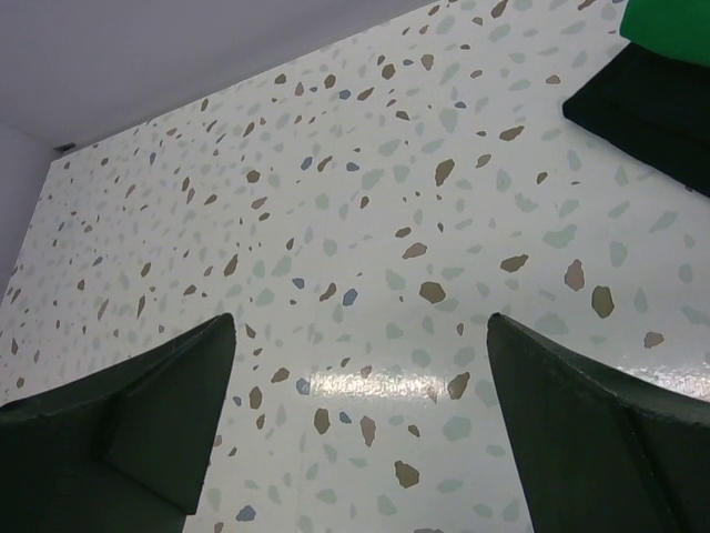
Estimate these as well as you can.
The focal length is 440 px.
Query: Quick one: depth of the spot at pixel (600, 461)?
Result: Approx. 7.9 cm.
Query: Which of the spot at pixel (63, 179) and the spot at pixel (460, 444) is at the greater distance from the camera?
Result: The spot at pixel (63, 179).
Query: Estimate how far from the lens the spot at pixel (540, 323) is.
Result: Approx. 28.1 cm.
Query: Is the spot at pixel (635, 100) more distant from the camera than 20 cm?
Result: Yes.
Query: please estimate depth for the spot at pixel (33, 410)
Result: Approx. 6.9 cm.
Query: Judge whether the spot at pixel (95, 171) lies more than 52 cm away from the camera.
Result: Yes.
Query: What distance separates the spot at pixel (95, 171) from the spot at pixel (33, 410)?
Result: Approx. 70.4 cm.
